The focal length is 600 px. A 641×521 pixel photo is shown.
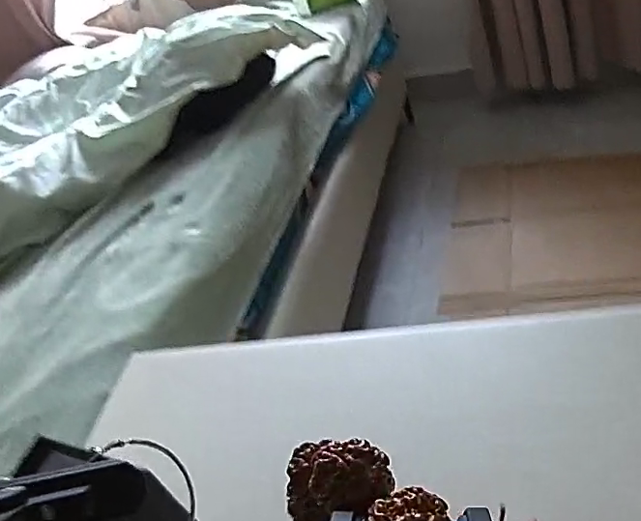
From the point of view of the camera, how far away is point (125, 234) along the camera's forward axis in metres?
0.660

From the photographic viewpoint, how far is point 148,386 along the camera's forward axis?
16.18 inches

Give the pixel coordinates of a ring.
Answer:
[136, 511]

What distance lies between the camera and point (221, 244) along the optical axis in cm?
61.7

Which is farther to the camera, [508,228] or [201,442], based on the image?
[508,228]

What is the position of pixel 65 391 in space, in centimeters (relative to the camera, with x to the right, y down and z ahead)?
(-21.2, 9.8, 45.1)

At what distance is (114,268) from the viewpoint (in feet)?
1.972

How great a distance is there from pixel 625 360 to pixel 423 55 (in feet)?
5.201

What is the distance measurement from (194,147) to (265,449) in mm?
565

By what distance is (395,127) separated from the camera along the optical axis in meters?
1.453

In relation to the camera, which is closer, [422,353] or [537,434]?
[537,434]

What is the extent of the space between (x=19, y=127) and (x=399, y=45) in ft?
3.528

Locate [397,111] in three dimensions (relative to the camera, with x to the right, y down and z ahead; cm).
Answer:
(18.9, -38.9, 150.6)

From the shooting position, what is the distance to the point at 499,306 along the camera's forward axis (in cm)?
98.8

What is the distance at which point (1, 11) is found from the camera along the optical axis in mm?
1760

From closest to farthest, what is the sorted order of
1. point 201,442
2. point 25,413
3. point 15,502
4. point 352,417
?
point 15,502, point 352,417, point 201,442, point 25,413

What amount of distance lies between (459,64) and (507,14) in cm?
28.0

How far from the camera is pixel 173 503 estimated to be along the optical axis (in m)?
0.278
